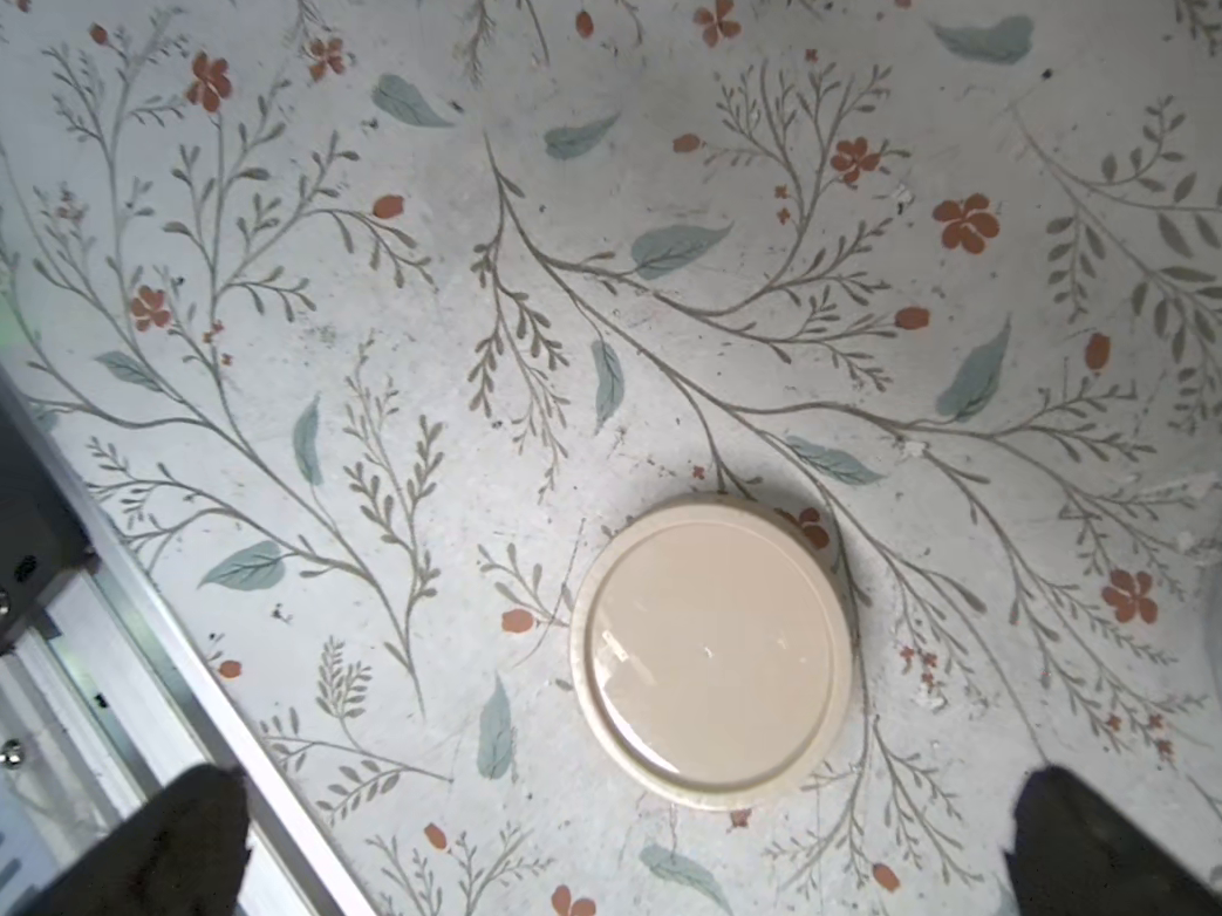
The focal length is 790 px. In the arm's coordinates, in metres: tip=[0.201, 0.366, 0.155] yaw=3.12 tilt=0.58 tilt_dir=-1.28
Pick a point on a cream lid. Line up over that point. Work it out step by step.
Cream lid: pixel (712, 667)
Where the gripper would land: (731, 602)
Gap right in the image ≈ -0.005 m
Gap up in the image ≈ -0.017 m
Image right, in the arm's axes = (cos(yaw), sin(yaw)) = (cos(3.12), sin(3.12)) = (-1.000, 0.022)
Image up, in the arm's axes = (-sin(yaw), cos(yaw)) = (-0.022, -1.000)
Move = gap right × image right + gap up × image up = -0.005 × (-1.000, 0.022) + (-0.017) × (-0.022, -1.000) = (0.005, 0.017) m
Goal = tip + move = (0.201, 0.366) + (0.005, 0.017) = (0.206, 0.383) m
Distance to move = √(0.005² + 0.017²) = 0.018 m
Lined up to begin with (within 0.02 m)? 0.018 < 0.02, so yes
